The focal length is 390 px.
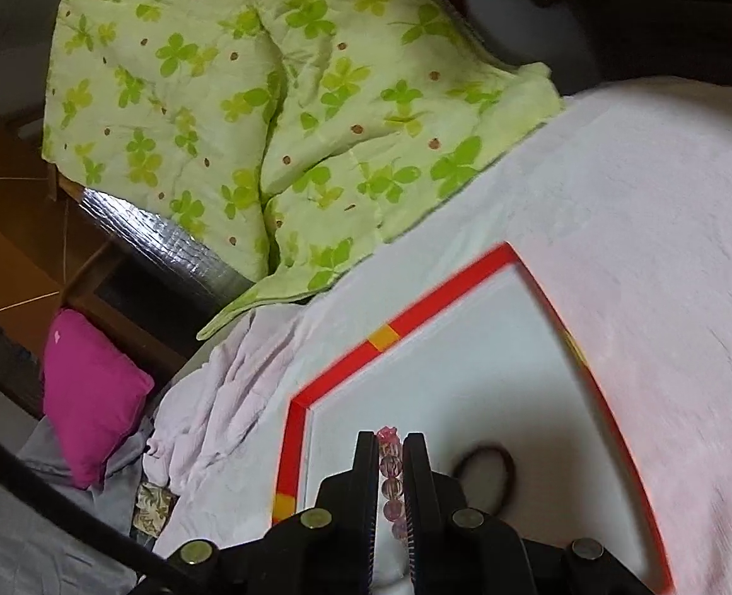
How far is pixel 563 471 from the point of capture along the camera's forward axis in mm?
170

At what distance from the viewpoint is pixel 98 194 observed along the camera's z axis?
875 mm

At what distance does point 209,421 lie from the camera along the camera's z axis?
561 millimetres

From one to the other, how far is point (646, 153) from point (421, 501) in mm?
358

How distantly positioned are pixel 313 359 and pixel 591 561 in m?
0.460

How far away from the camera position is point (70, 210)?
914 millimetres

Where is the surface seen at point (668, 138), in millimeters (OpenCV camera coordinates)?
(275, -159, 256)

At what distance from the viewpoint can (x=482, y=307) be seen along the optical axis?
30.0 cm

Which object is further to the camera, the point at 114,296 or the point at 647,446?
the point at 114,296

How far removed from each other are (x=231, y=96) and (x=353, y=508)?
79.5 cm

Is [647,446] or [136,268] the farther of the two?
[136,268]

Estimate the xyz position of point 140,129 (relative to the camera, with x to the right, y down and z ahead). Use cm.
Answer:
(-53.0, -41.0, 73.9)

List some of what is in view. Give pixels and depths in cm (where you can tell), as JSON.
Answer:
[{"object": "tray", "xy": [348, 367], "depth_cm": 36.7}, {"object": "pink crystal bead bracelet", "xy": [392, 474]}, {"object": "magenta pillow", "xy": [89, 389], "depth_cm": 72.8}]

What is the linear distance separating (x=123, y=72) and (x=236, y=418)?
0.834m

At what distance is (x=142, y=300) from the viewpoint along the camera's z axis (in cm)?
96.5

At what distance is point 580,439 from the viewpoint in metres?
0.175

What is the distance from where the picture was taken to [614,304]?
0.216 meters

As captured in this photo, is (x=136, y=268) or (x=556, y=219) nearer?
(x=556, y=219)
